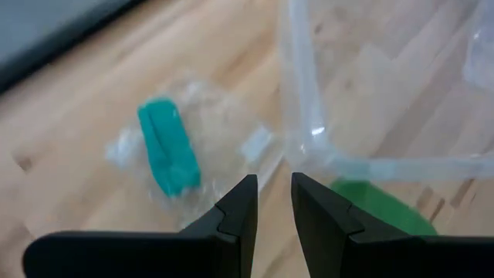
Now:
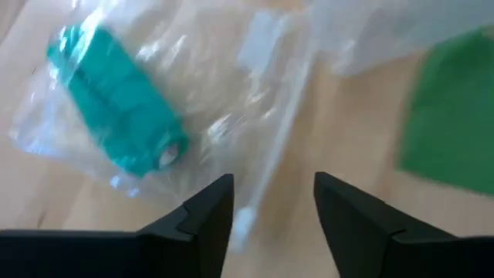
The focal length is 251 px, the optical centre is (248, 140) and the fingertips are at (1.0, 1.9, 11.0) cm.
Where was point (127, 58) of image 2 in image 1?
[181, 124]
